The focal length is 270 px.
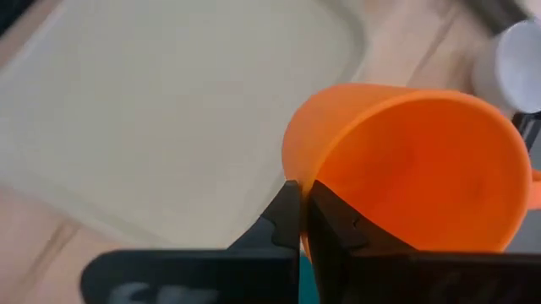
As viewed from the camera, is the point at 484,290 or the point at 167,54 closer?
the point at 484,290

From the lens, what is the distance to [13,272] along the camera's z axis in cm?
30.6

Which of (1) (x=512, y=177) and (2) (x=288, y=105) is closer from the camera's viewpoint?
(1) (x=512, y=177)

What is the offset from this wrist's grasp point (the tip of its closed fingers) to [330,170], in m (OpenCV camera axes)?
(0.027, -0.006, 0.063)

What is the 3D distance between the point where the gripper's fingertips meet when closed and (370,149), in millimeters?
78

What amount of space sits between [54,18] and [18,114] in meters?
0.119

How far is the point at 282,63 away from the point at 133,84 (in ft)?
0.681

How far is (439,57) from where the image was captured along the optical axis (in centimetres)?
51.0

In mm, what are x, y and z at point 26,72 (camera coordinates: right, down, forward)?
(-277, -88, 309)

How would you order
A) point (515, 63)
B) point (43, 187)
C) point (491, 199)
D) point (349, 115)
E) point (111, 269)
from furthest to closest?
1. point (515, 63)
2. point (43, 187)
3. point (491, 199)
4. point (349, 115)
5. point (111, 269)

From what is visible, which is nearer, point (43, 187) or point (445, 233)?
point (445, 233)

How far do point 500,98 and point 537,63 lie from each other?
0.292 ft

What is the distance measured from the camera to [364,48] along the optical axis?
0.459 m

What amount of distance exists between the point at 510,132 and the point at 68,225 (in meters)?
0.407

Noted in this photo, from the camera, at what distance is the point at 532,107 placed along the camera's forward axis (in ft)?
1.558

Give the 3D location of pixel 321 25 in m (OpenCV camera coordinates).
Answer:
(0.082, -0.196, 0.432)

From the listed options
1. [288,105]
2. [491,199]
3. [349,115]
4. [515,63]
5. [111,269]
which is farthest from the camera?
[515,63]

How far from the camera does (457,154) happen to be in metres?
0.128

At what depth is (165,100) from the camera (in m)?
0.357

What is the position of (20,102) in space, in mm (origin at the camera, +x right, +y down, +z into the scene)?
(-282, -53, 307)

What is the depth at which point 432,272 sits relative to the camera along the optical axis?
0.110 ft

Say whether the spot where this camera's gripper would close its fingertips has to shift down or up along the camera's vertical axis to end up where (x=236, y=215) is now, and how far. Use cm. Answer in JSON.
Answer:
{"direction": "down", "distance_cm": 7.5}

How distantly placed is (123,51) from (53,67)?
78mm

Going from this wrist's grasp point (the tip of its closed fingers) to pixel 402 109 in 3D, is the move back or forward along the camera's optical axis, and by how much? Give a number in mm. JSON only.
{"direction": "forward", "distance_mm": 34}

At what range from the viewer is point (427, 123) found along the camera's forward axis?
136mm

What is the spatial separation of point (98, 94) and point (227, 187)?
199 millimetres

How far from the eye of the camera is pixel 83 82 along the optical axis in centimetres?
32.7
